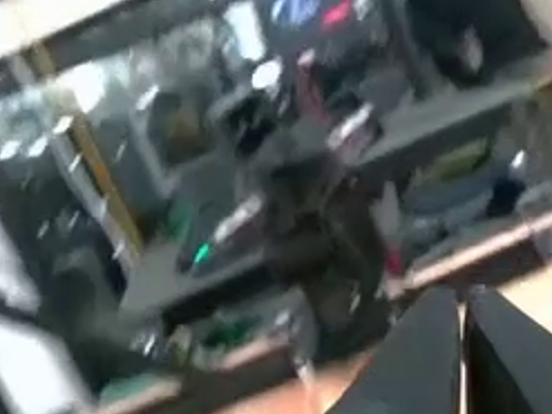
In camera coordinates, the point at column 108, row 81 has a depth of 389 centimeters.
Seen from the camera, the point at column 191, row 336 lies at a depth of 113 centimeters.
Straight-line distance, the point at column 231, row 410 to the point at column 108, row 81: 334 centimeters.
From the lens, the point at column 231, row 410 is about 77 centimeters away.
